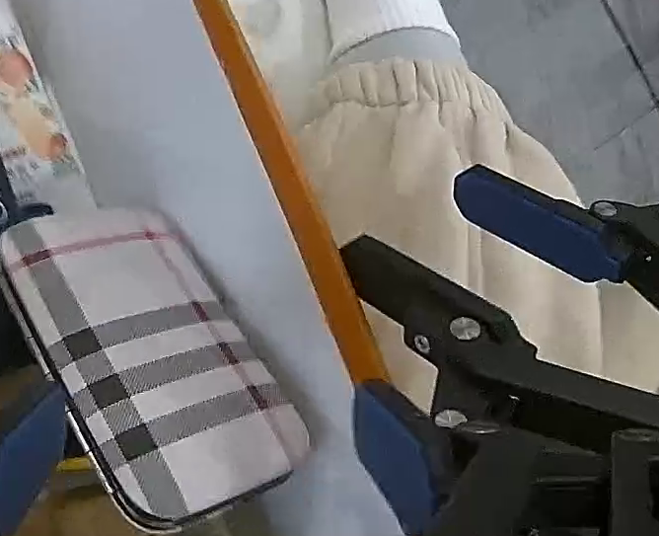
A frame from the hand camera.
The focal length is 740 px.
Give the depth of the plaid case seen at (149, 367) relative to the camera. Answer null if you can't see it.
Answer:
192 millimeters.
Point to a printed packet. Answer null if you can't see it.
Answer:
(21, 96)
